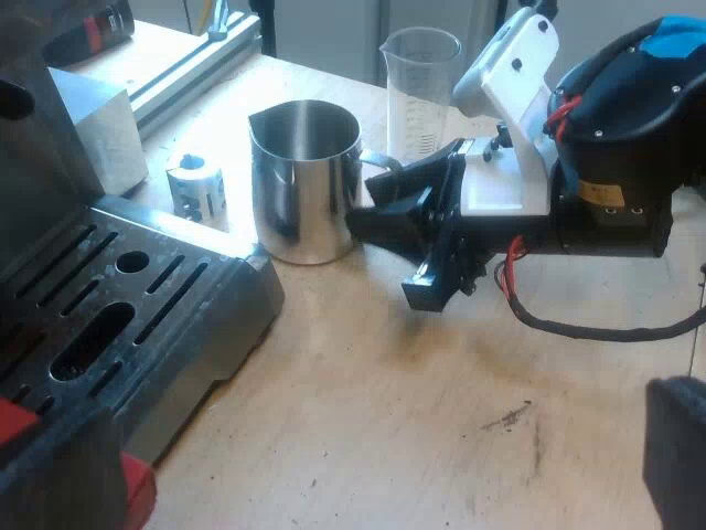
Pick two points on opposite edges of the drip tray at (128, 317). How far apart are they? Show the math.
Physical span ≈ 13.6 cm
Opposite edges: (14, 273), (236, 369)
Span in the image = √((236 - 14)² + (369 - 273)²) = 242 px
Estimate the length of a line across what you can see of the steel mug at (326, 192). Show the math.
Physical span ≈ 11.0 cm
Opposite edges: (323, 102), (329, 260)
Span in the image = √((329 - 323)² + (260 - 102)²) = 158 px
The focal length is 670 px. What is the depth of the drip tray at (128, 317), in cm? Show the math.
Distance = focal length · physical span / span in the image = 670 · 13.6 / 242 = 37.7 cm
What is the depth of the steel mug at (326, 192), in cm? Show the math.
Distance = focal length · physical span / span in the image = 670 · 11.0 / 158 = 46.6 cm
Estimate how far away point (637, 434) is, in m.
0.390
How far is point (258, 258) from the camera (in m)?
0.405
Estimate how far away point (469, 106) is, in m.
0.345
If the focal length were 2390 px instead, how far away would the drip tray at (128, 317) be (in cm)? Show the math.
Distance = focal length · physical span / span in the image = 2390 · 13.6 / 242 = 134.3 cm
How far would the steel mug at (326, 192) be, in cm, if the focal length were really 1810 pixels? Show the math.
Distance = focal length · physical span / span in the image = 1810 · 11.0 / 158 = 126.0 cm
